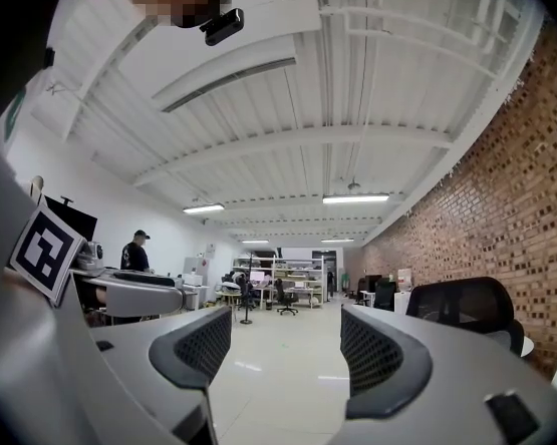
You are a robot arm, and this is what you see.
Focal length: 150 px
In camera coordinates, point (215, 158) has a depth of 213 cm.
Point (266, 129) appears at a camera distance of 184 cm.
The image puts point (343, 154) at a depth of 210 cm.
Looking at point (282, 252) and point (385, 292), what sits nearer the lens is point (385, 292).
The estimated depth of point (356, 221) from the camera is 436 cm.
